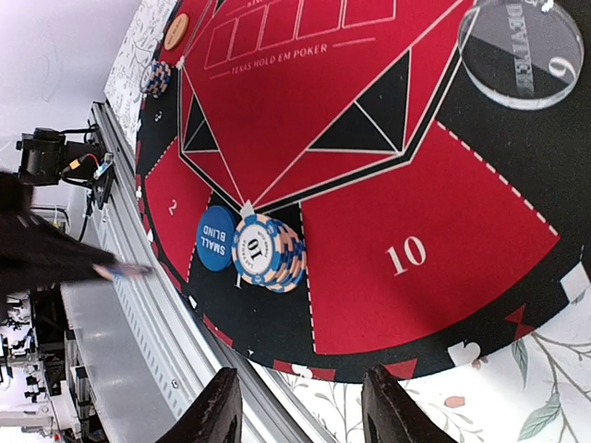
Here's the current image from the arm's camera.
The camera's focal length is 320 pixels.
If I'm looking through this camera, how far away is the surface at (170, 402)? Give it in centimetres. 27.8 centimetres.
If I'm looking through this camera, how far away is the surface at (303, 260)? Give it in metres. 0.175 metres.
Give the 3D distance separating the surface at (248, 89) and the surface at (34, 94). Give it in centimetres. 59.9 centimetres.
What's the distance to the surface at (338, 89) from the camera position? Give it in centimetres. 16.8 centimetres.
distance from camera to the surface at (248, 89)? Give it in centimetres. 21.7 centimetres.
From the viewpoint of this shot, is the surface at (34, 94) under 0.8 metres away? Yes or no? Yes.
